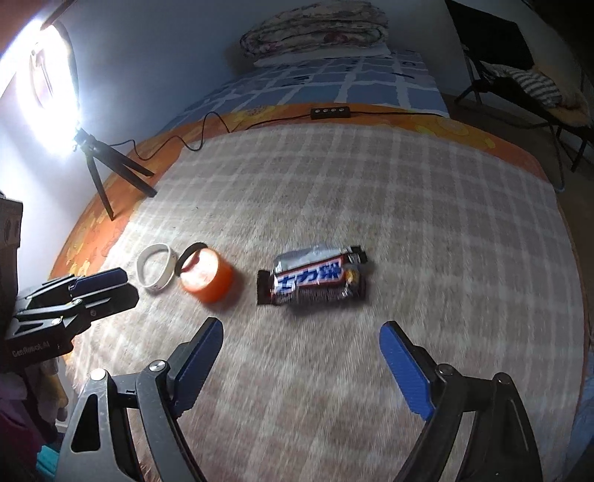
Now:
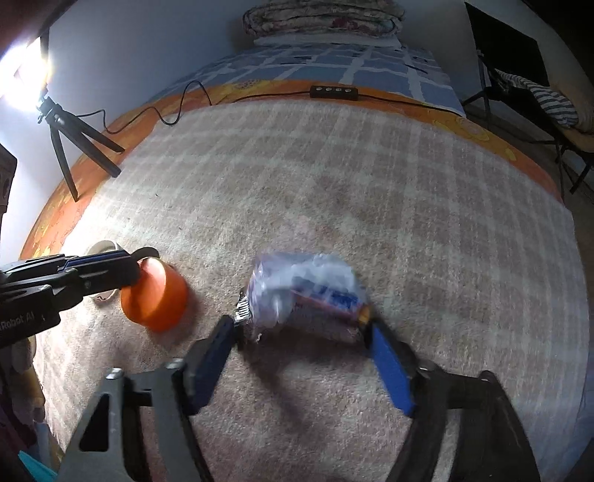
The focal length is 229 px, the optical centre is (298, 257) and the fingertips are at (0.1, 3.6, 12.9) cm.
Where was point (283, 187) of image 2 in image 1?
[297, 194]
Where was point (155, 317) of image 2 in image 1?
[207, 292]
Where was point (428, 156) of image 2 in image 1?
[407, 157]
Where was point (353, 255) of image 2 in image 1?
[349, 234]
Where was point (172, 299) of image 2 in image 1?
[220, 278]
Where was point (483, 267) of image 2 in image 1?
[454, 235]
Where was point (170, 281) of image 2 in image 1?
[221, 262]
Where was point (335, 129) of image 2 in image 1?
[332, 145]
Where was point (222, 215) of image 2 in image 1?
[254, 217]
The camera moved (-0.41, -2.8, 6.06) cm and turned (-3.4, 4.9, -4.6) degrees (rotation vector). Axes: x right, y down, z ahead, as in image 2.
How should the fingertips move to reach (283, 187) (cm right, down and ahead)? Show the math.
In image 1: (297, 194)
Lens distortion: small
Corrected for the turn = (297, 194) rotated by (3.4, -4.9, 4.6) degrees = (283, 178)
Parallax in y = 178 − 187 = -9 px, too small to triangulate
Depth ≈ 17.4 cm
Right of the camera ≈ -1.2 cm
Down from the camera ≈ -5.5 cm
Offset = (right, down, depth) − fingertips = (-1.2, -5.5, 17.4) − (0.1, 3.6, 12.9) = (-1.3, -9.1, 4.5) cm
Would closing now pinch that exact spot? no
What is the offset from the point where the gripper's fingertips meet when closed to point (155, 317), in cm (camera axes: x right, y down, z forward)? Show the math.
In image 1: (207, 292)
Lens distortion: too large to triangulate
Depth ≈ 11.4 cm
Right of the camera ≈ -8.5 cm
Down from the camera ≈ 3.6 cm
Offset = (right, down, depth) − fingertips = (-8.5, 3.6, 11.4) − (0.1, 3.6, 12.9) = (-8.6, 0.0, -1.5) cm
Would closing now pinch that exact spot? no
